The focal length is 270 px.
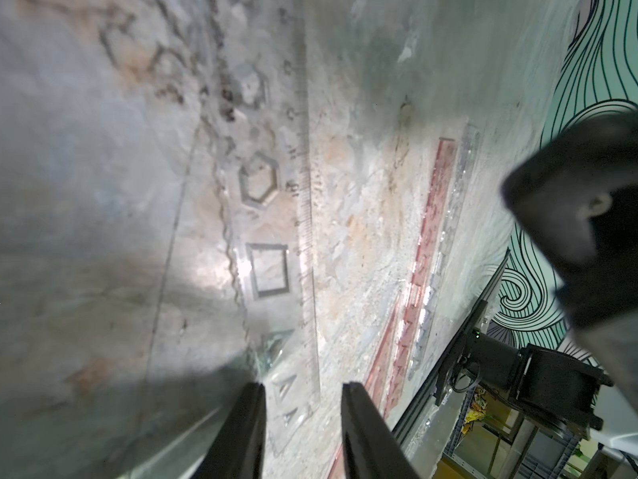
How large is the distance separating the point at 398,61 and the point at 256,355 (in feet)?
0.399

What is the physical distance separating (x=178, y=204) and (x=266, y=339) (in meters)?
0.055

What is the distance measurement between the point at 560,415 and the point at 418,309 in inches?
10.44

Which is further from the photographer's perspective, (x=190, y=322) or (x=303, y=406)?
(x=303, y=406)

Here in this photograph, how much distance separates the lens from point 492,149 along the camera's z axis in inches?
10.46

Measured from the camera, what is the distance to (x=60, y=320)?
0.049 metres

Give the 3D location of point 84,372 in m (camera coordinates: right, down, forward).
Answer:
(-0.050, 0.027, 0.054)

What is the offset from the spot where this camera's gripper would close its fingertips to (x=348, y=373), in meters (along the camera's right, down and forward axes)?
(0.022, 0.021, 0.060)

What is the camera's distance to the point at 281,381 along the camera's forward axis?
0.352 feet

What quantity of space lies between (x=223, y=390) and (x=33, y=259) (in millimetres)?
62

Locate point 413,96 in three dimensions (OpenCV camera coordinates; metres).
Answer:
(0.044, -0.062, 0.130)

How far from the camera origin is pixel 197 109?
59 millimetres

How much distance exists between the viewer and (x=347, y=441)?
91mm

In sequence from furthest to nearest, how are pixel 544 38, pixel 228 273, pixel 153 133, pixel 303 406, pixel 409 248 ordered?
pixel 544 38
pixel 409 248
pixel 303 406
pixel 228 273
pixel 153 133

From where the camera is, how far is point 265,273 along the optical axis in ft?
0.283

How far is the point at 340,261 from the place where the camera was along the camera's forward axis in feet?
0.388

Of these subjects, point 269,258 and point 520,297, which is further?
point 520,297

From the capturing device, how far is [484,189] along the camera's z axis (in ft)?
0.929

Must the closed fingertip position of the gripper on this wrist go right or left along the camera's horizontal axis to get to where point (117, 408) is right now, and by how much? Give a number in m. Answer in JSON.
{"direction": "left", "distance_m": 0.043}

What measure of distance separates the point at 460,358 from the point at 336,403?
0.324 metres

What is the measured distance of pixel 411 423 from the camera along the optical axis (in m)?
0.304

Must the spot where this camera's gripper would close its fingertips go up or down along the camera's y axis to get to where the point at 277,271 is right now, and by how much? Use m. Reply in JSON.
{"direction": "up", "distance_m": 0.042}

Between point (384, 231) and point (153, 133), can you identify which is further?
point (384, 231)

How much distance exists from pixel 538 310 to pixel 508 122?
1.789 feet

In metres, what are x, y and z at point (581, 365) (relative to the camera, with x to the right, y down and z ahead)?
(0.314, 0.142, 0.340)

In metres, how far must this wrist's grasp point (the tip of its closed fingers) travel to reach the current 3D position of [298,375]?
0.022

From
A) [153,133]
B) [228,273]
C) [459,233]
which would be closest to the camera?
[153,133]
